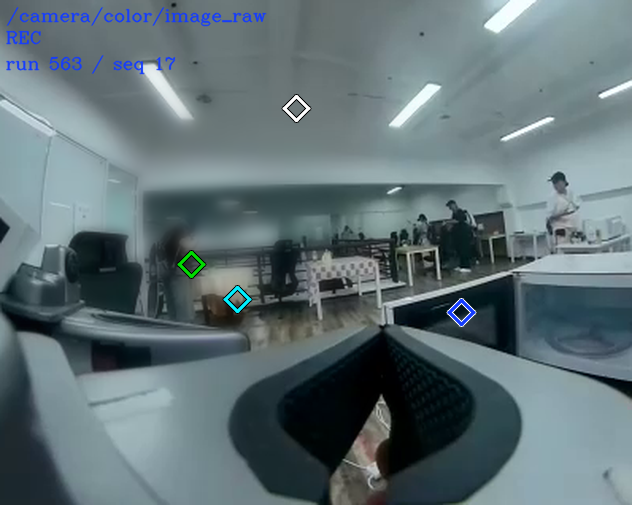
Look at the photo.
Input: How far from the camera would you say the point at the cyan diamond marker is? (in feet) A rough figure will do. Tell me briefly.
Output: That's 11 feet.
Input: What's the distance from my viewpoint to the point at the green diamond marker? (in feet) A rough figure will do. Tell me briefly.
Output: I'd say 11 feet.
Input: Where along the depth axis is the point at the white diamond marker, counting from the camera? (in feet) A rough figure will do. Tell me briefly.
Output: The camera is 14 feet from the point at the white diamond marker.
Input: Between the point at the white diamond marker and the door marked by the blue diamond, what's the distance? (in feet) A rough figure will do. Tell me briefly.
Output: Approximately 16 feet.
